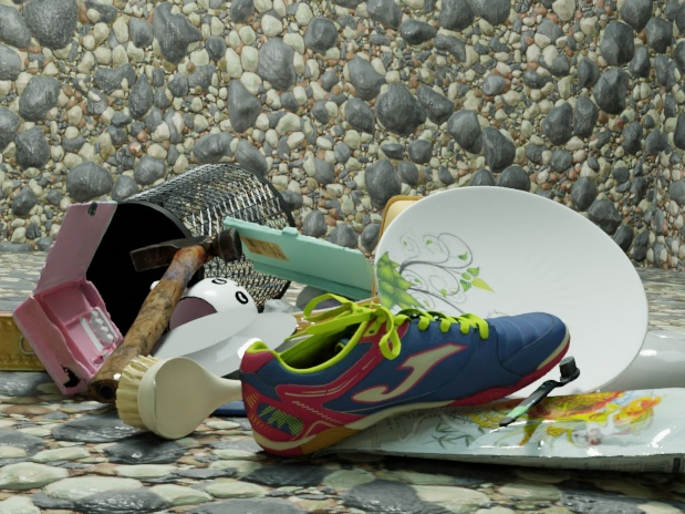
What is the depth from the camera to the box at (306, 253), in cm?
107.9
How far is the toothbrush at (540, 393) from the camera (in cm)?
70.4
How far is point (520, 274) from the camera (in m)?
0.831
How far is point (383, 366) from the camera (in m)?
0.656
